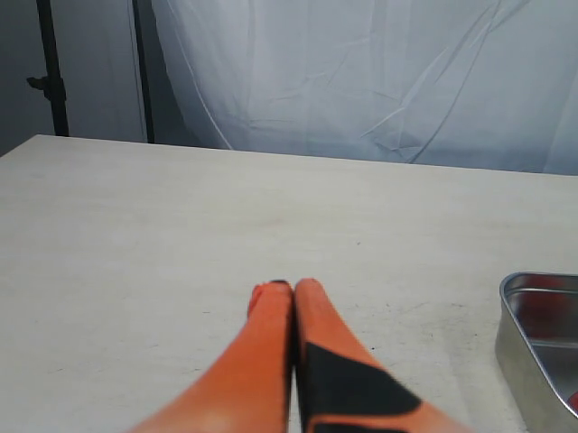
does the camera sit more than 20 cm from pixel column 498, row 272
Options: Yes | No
Yes
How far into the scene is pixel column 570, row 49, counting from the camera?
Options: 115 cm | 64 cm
64 cm
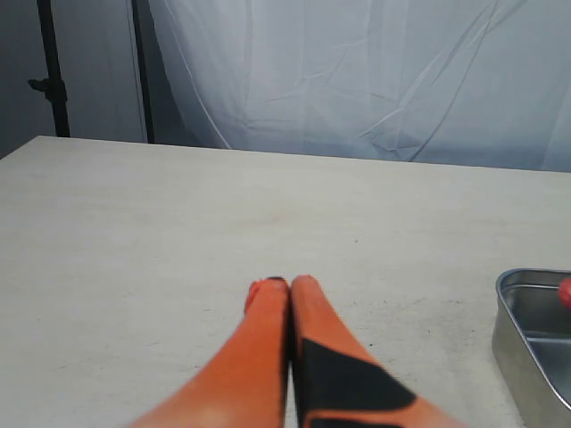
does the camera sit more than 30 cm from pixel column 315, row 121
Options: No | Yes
Yes
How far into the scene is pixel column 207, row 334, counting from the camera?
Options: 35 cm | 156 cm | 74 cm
35 cm
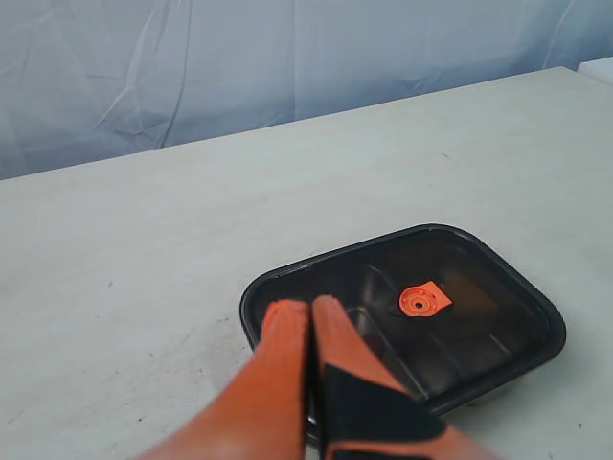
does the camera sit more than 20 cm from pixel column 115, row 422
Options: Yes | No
Yes
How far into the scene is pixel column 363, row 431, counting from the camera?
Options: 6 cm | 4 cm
6 cm
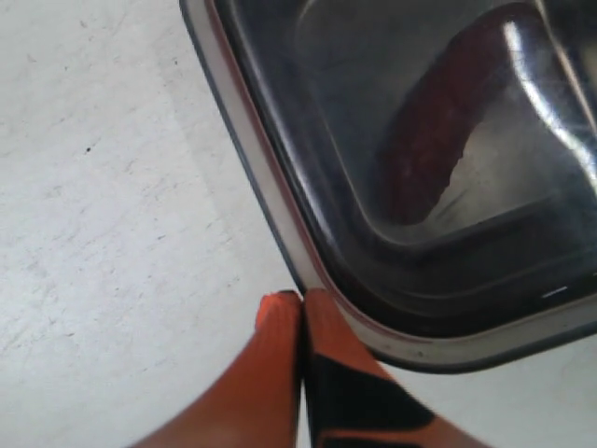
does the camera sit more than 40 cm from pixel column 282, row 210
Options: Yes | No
No
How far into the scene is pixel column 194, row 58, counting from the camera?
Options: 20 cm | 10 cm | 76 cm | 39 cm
20 cm
